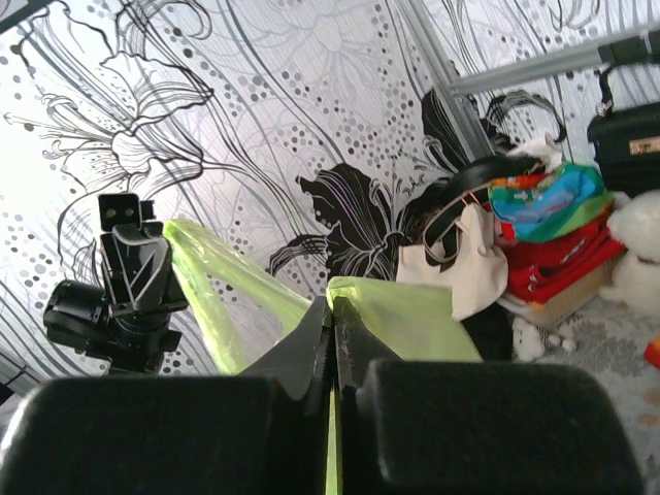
Is point 72,258 further away from the camera than point 393,254? Yes or no?
no
What's the range from the camera to the cream tote bag at 461,257? I need it in metres. Round it.
0.83 meters
How far is the cream tote bag at 461,257 located from point 327,22? I need it in metres. Round it.
0.55 meters
